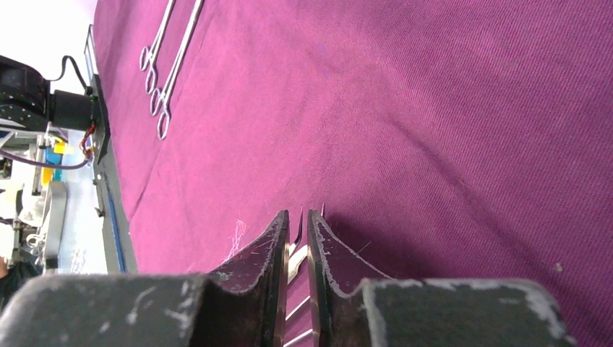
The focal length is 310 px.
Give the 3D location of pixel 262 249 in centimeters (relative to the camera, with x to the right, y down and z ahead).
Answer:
(-1.4, 2.3, 9.7)

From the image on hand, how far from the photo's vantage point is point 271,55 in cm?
19.3

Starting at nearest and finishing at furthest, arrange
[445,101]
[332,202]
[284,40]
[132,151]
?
[445,101] < [332,202] < [284,40] < [132,151]

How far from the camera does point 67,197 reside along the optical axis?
0.752 metres

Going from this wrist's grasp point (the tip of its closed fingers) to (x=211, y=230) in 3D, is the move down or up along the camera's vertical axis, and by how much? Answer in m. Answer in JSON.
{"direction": "down", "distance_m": 0.021}

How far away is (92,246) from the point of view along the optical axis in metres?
0.508

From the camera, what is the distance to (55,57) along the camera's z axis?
73.0 centimetres

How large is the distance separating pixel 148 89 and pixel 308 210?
0.305 m

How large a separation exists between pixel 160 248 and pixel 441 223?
10.79 inches

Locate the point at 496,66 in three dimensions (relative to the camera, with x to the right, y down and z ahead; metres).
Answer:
(0.062, -0.036, 0.101)

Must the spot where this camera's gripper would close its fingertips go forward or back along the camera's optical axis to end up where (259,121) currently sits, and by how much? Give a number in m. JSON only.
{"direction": "forward", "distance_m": 0.048}

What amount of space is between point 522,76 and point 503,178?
0.032 meters

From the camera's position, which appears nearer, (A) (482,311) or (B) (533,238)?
(A) (482,311)

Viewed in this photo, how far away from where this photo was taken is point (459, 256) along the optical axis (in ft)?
0.345

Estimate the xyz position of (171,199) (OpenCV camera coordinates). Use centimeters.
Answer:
(-12.6, 2.2, 29.0)

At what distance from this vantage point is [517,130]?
95 mm

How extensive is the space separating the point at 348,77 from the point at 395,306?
0.423 ft

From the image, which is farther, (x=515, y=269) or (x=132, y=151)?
(x=132, y=151)

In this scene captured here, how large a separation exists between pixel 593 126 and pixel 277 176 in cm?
13.6

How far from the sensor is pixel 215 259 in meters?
0.224

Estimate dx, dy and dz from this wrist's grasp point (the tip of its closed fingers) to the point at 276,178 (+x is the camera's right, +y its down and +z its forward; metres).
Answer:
(-0.013, -0.019, 0.031)

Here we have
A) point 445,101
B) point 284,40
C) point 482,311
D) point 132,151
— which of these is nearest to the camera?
point 482,311

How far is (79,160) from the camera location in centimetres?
67.4

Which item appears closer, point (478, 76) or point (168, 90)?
point (478, 76)

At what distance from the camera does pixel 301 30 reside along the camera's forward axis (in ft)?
0.564

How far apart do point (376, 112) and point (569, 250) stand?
0.080 m

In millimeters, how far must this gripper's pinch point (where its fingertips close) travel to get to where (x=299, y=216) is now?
15
